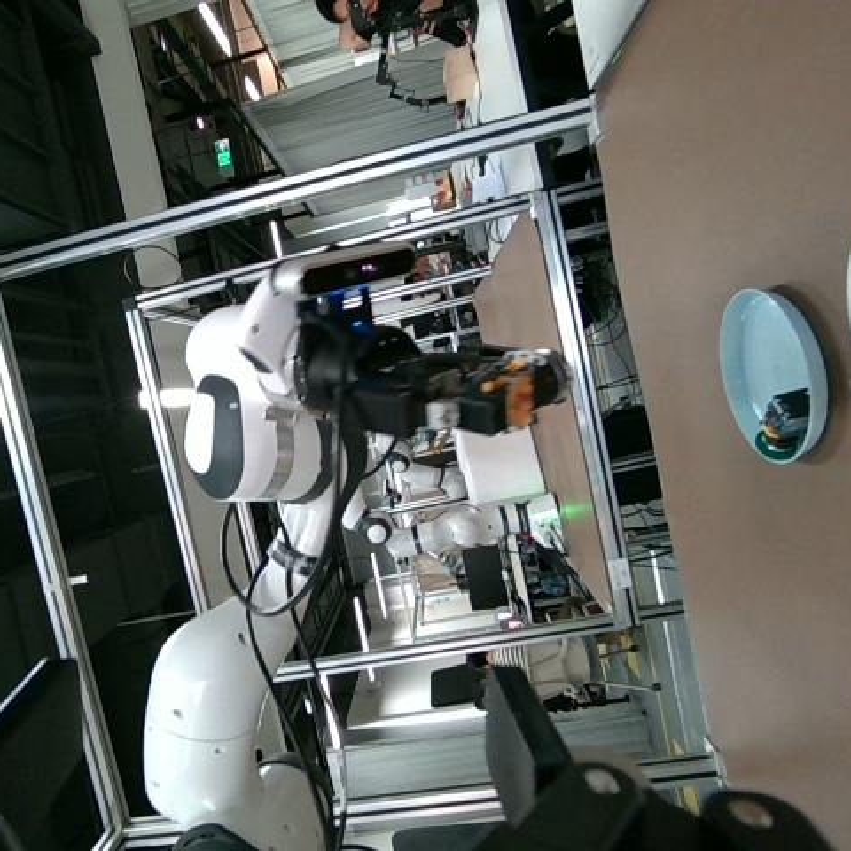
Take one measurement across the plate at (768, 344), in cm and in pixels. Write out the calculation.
Actual size: about 17.9 cm
Opposite edges: (753, 289), (795, 460)
Size in pixels = sqrt((795 - 753)^2 + (460 - 289)^2) = 176 px
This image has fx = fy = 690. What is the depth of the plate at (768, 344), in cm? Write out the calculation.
Distance from the camera = focal length * actual size / size in pixels = 690 * 17.9 / 176 = 70.2 cm
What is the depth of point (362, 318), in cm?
46.6
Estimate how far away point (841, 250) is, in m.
0.564
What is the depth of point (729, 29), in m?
0.667
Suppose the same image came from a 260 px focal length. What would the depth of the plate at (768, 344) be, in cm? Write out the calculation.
Distance from the camera = focal length * actual size / size in pixels = 260 * 17.9 / 176 = 26.4 cm
